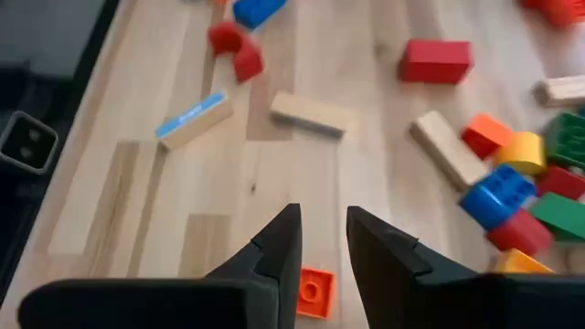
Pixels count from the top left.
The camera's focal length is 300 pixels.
Which side of the photo, top or bottom, should a crop start from so that the blue block at pixel 492,201 disappears before the orange block at pixel 486,135?
A. top
B. bottom
B
Is the orange block at pixel 486,135 lost if only the right half of the frame is kept?
A. yes
B. no
B
